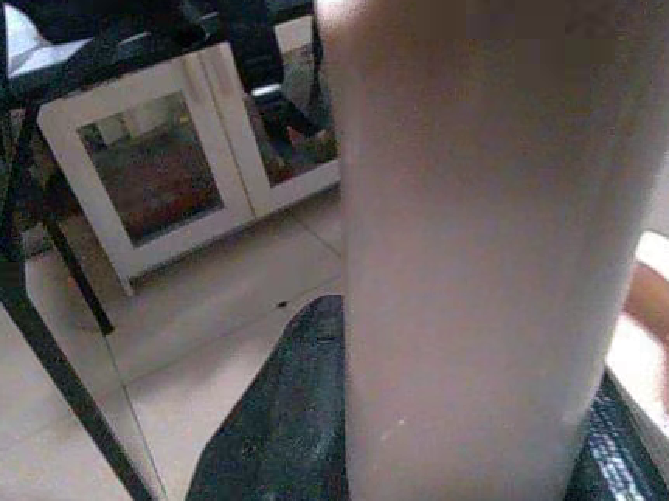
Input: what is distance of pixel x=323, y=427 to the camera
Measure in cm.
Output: 6.1 centimetres
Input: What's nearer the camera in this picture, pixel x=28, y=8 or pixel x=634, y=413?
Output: pixel x=634, y=413
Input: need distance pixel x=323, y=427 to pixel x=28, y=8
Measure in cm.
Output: 67.0 centimetres
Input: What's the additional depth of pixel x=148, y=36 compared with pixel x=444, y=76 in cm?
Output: 55.0 centimetres
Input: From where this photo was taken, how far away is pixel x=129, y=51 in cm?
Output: 61.9 centimetres
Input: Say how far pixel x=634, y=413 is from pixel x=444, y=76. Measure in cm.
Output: 3.8 centimetres
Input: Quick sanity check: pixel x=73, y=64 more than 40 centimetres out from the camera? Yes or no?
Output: yes
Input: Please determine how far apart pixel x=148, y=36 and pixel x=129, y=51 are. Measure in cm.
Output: 2.9 centimetres
